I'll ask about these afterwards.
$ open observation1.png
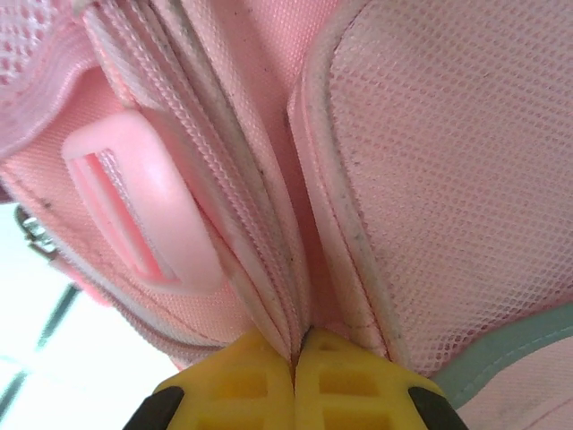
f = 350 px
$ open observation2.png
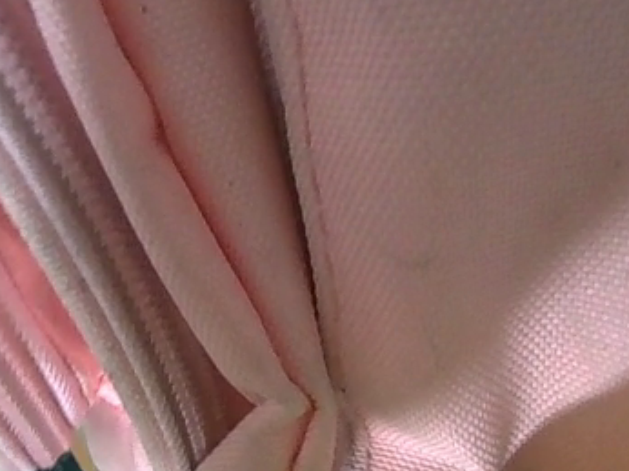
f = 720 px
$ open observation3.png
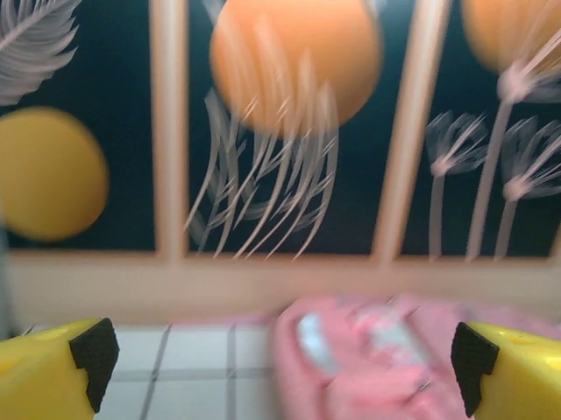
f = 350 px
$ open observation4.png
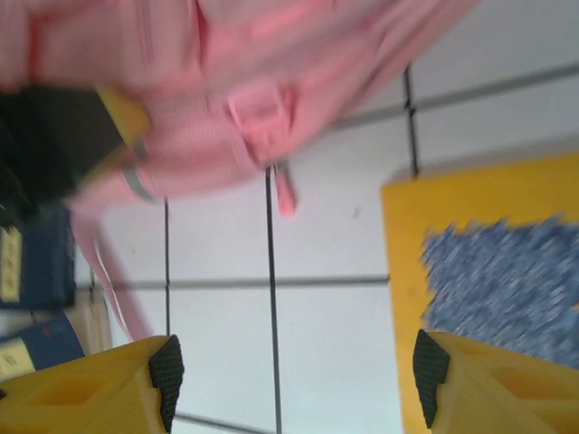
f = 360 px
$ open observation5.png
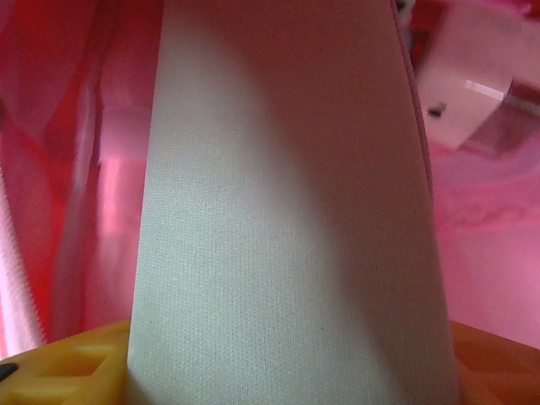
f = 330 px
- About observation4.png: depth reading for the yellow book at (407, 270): 0.19 m
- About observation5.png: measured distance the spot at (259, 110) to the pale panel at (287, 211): 0.02 m
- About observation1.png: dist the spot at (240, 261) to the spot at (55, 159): 0.04 m
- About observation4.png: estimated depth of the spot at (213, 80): 0.23 m
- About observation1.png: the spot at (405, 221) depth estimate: 0.07 m
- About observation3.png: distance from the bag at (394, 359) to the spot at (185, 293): 0.33 m
